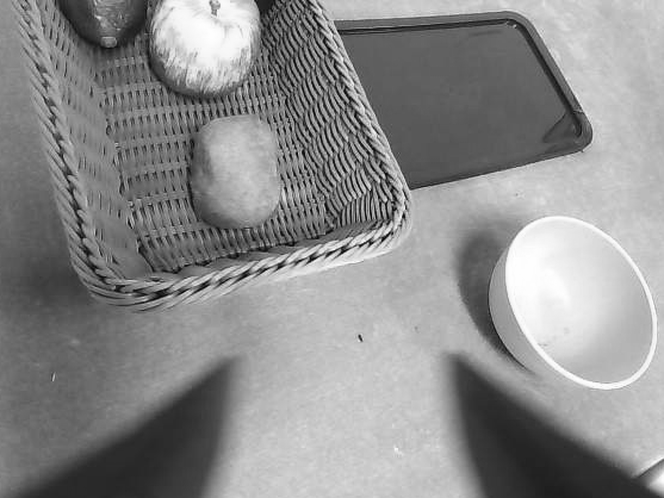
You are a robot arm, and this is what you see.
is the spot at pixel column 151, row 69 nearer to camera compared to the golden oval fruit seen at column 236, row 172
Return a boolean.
False
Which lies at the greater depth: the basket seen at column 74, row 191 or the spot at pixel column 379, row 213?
The spot at pixel column 379, row 213
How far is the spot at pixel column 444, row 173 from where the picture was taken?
Roughly 43.6 centimeters
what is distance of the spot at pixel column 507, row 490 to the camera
Roughly 8.5 centimeters
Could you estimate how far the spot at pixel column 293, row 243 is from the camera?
Roughly 36.2 centimeters
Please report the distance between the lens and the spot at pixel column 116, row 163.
Roughly 34.4 centimeters
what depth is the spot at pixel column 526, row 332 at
Roughly 34.9 centimeters
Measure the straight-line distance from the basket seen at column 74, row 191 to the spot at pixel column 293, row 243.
Roughly 13.7 centimeters
